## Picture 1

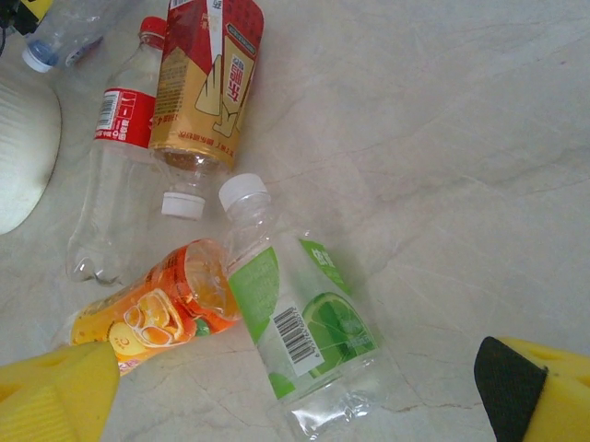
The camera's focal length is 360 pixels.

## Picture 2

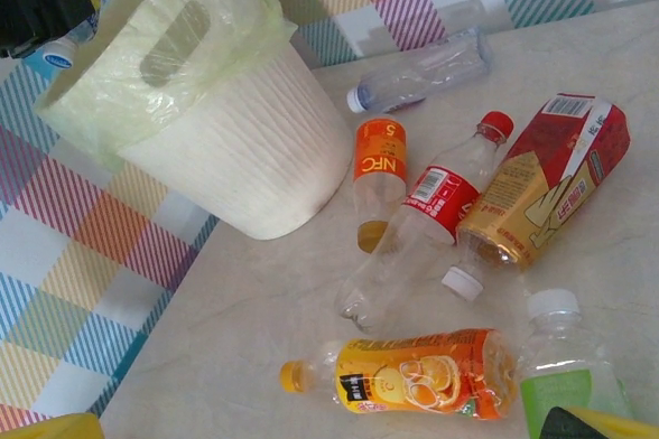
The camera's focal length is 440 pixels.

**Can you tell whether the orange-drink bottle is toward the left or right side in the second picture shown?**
right

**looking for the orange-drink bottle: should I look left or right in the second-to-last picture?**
left

